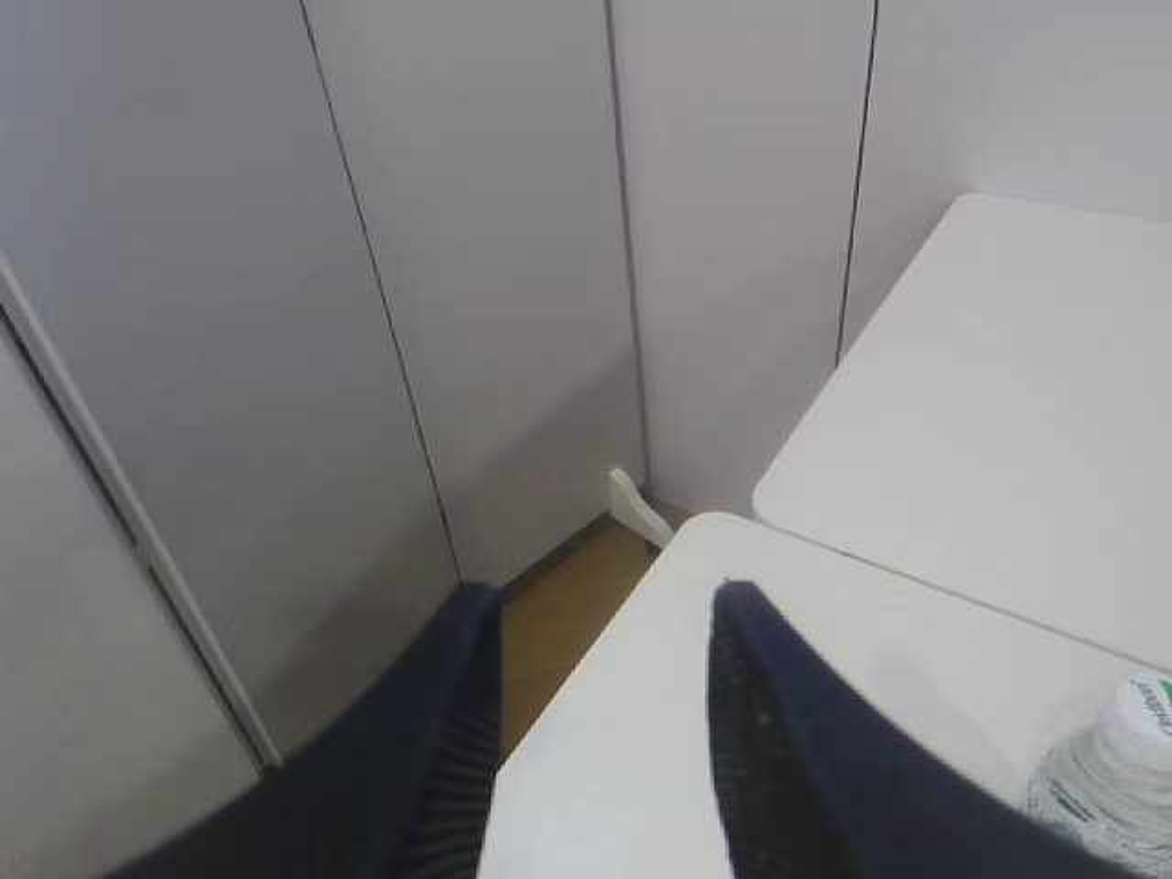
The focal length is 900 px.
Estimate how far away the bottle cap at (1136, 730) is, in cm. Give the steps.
True size ≈ 3.2 cm
Endpoints: (1136, 672), (1136, 764)
Size in the image = 764 - 672 = 92 px
Depth = focal length · true size / size in the image = 900 · 3.2 / 92 = 31.3 cm
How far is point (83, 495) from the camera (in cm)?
74.4
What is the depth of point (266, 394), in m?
0.936
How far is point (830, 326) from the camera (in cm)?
126.0
